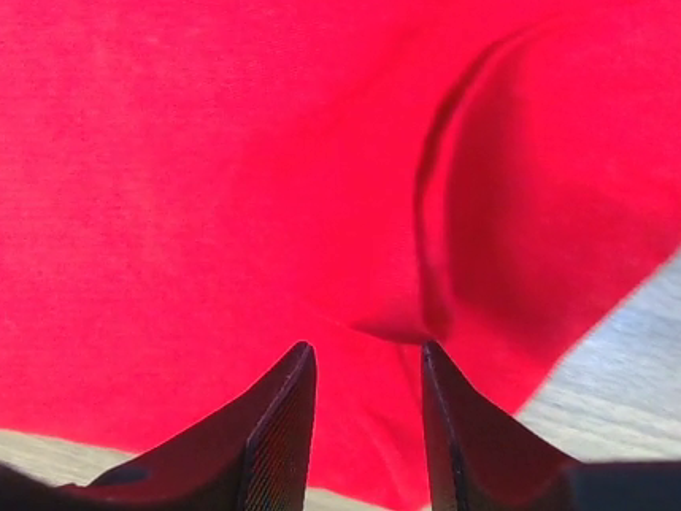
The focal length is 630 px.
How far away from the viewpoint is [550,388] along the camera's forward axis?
0.183 meters

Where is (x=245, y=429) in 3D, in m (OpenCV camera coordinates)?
(-0.014, 0.026, 0.094)

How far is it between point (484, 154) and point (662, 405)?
0.300 feet

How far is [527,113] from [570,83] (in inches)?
0.49

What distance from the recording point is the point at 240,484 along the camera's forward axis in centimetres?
7.8

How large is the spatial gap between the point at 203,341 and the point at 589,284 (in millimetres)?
124

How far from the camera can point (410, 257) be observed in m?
0.179

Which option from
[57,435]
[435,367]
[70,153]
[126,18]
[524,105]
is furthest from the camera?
[57,435]

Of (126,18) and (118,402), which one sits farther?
(118,402)

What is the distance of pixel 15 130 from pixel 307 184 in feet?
0.313

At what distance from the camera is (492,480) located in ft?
0.222

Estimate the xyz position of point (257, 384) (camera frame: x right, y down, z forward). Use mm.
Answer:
(-15, 24, 117)

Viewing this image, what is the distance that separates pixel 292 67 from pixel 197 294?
7.9cm

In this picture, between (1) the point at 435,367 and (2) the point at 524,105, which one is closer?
(1) the point at 435,367

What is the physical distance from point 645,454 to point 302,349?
116 mm

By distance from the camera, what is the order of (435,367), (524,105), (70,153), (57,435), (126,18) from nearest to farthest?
(435,367), (524,105), (126,18), (70,153), (57,435)

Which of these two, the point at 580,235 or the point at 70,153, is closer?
the point at 580,235

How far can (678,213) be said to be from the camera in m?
0.155

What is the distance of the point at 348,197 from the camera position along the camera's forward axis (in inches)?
7.01

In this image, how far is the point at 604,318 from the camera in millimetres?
171

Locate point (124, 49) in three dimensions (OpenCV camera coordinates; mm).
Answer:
(-60, -58, 181)

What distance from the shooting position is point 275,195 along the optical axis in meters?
0.184

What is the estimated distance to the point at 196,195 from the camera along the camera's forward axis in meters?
0.191
